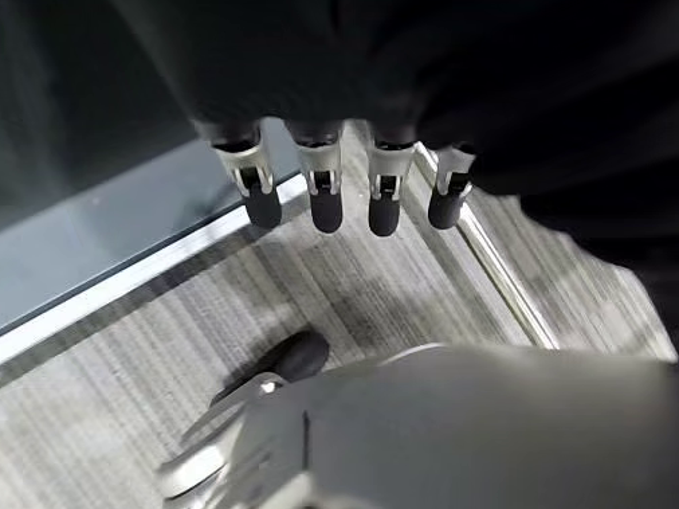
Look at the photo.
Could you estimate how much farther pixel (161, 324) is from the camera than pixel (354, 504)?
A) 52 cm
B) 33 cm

A

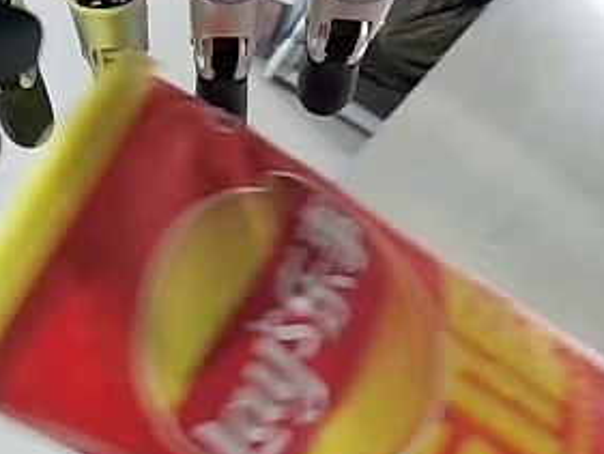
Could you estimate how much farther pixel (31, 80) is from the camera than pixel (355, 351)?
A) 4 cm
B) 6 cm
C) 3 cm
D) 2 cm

B

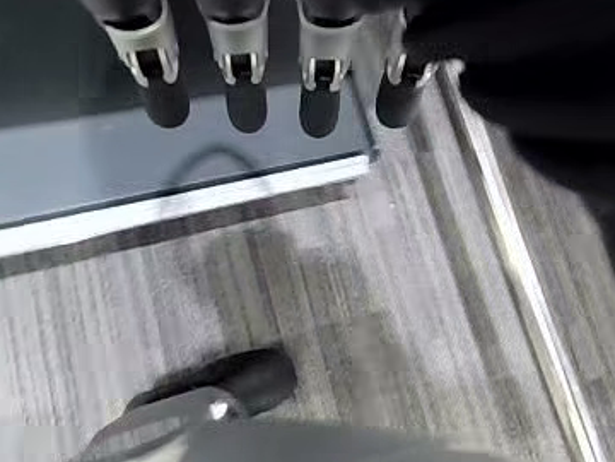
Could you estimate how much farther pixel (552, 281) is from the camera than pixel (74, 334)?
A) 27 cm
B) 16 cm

B

